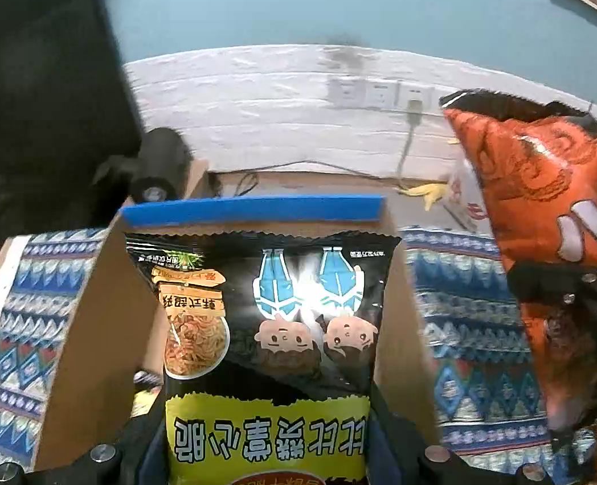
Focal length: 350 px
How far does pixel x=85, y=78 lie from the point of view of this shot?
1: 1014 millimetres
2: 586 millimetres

2

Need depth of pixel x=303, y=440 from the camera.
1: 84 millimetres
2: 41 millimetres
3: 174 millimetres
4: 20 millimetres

1

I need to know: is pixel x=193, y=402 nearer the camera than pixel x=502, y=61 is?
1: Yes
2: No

1

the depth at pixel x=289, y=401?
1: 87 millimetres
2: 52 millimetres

1

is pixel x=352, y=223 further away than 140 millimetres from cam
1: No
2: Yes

2

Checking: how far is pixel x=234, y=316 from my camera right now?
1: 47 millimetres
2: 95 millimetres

2

